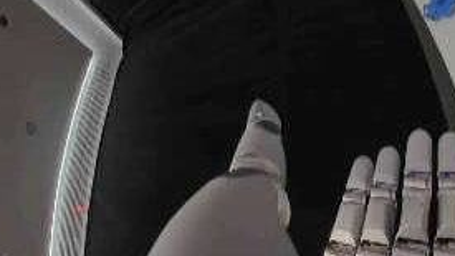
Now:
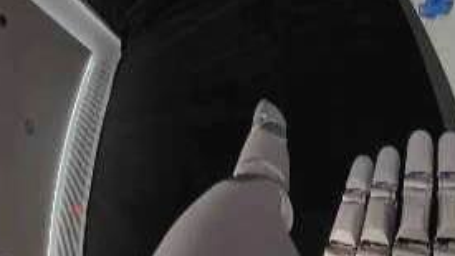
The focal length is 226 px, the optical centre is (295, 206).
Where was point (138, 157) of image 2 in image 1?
[139, 157]
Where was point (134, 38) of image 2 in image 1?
[136, 39]
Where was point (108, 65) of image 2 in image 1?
[109, 65]
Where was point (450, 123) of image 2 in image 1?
[453, 123]
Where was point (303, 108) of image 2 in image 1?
[305, 108]
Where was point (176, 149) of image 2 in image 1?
[177, 149]
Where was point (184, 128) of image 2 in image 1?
[185, 128]
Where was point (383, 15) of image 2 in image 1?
[385, 15]
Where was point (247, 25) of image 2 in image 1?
[248, 25]
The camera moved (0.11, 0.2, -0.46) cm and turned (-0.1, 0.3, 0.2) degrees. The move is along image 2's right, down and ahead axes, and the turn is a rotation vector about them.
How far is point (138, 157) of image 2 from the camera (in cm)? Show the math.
In image 1: (139, 157)
Lens distortion: too large to triangulate
Depth: about 98.0 cm
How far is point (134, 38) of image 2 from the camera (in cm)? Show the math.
In image 1: (136, 39)
Lens distortion: too large to triangulate
Depth: about 132.8 cm
